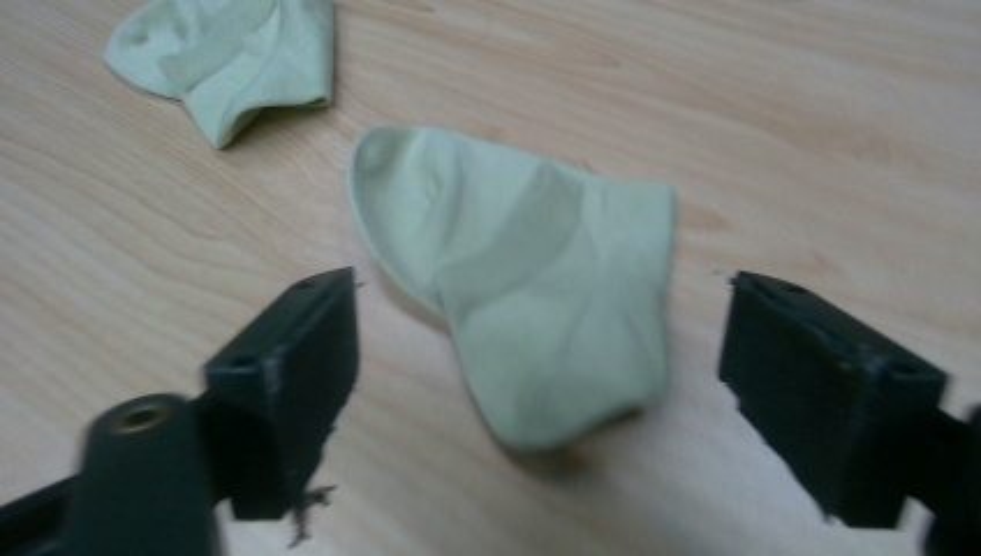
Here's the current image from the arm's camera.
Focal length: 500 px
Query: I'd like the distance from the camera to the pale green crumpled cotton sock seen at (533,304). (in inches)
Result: 6.6 inches
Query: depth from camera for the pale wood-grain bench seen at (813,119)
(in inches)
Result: 8.0 inches
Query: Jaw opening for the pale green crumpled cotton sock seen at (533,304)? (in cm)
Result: 8.9 centimetres
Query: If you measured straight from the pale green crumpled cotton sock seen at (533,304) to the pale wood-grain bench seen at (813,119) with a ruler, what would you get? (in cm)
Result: 14.2 centimetres
